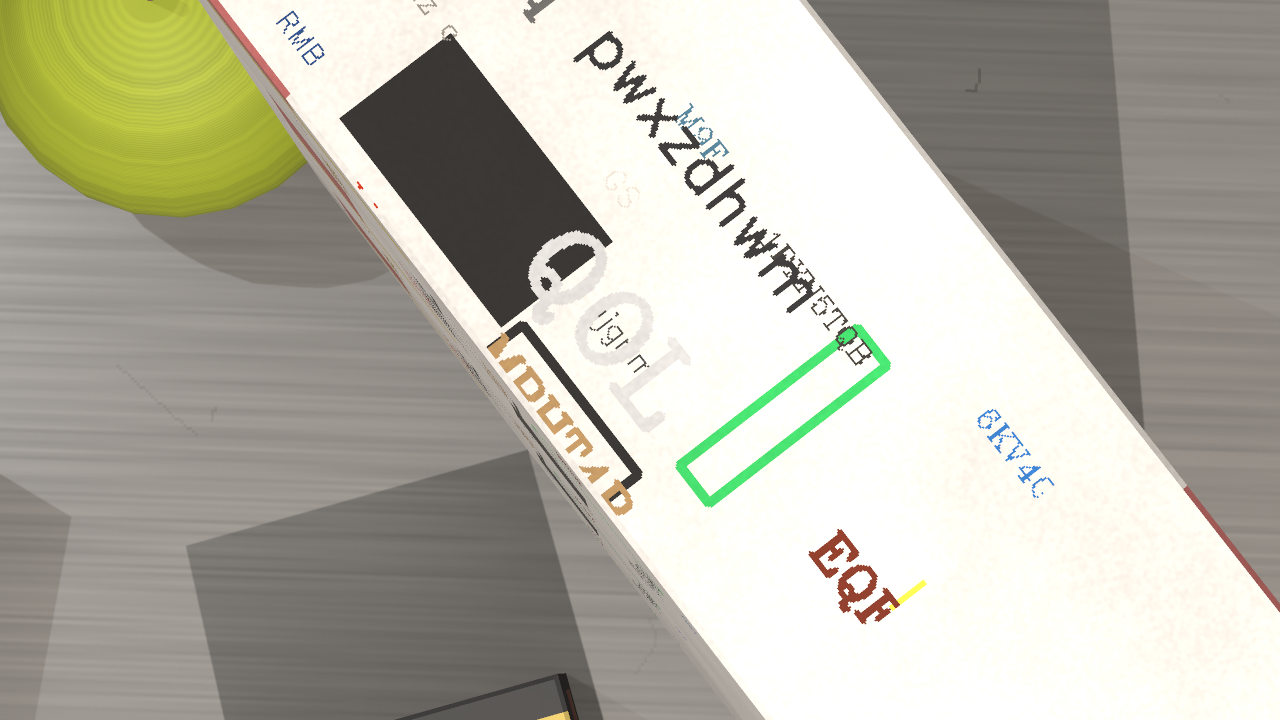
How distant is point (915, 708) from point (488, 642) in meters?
0.293

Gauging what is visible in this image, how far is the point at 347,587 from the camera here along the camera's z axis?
75.2 cm

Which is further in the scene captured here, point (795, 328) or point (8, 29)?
point (8, 29)

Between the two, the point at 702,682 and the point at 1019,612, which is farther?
the point at 702,682

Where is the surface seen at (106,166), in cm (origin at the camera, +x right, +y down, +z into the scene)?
(-9.6, -3.5, 70.8)

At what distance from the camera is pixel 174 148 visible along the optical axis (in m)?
0.703

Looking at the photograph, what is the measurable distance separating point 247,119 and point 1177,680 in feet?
0.934

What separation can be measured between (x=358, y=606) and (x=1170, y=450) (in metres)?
0.158

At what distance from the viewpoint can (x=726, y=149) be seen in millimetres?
470

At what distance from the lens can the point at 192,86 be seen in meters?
0.697

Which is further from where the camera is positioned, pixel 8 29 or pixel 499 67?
pixel 8 29

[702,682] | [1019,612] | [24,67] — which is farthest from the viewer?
[702,682]

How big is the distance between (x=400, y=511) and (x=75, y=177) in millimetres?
92

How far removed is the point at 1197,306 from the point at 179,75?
202mm

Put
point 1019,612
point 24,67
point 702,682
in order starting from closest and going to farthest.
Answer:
point 1019,612
point 24,67
point 702,682

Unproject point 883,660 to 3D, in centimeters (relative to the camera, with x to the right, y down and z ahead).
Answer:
(2.9, 3.6, 46.6)

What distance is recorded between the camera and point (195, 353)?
0.756 metres

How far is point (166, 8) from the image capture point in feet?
2.280

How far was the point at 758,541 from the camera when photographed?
0.467 meters

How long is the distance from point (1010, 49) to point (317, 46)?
310 mm

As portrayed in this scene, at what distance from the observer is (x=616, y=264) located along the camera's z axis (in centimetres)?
46.9

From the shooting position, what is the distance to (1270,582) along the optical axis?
0.752 m

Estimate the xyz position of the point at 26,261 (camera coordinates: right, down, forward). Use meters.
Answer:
(-0.118, -0.019, 0.757)
